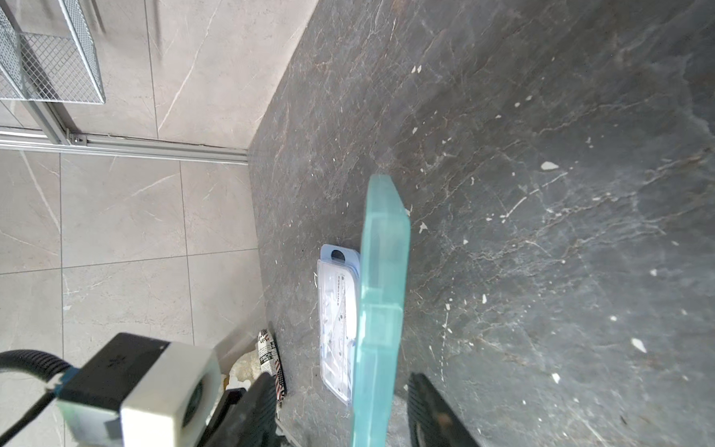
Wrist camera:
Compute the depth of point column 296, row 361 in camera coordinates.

It's roughly 56.1 centimeters from the lens.

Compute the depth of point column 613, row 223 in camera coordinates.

It's roughly 16.0 centimeters from the lens.

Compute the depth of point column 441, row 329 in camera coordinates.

It's roughly 25.8 centimeters from the lens.

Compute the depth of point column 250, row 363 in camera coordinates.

It's roughly 67.7 centimeters from the lens.

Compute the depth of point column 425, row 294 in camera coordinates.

It's roughly 27.2 centimeters from the lens.

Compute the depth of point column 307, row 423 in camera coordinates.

It's roughly 52.8 centimeters from the lens.

